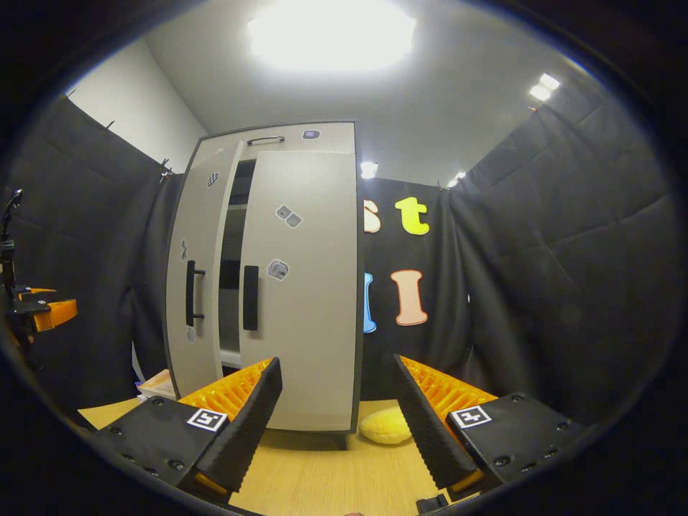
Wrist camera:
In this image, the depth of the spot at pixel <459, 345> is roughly 997 mm.
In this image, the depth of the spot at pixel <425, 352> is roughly 1003 mm.
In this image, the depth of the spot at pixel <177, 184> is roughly 1171 mm.
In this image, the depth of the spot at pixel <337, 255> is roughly 478 mm.
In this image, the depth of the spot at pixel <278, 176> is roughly 488 mm.
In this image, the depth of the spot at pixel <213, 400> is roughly 78 mm.
